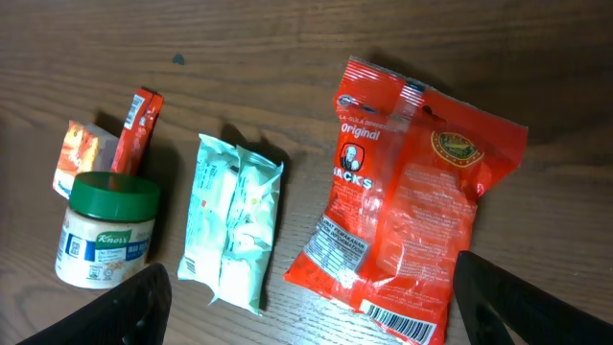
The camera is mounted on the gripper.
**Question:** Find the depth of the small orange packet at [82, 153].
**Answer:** approximately 29.4 cm

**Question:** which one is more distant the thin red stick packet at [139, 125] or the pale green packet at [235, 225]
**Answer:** the thin red stick packet

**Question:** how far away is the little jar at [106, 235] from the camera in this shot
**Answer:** approximately 23.9 cm

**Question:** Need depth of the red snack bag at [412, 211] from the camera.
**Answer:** approximately 16.8 cm

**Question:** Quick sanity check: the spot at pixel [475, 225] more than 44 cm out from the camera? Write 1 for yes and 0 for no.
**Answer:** 0

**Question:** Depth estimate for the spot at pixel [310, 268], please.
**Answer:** approximately 20.4 cm

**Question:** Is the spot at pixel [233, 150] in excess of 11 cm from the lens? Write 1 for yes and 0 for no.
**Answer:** 1

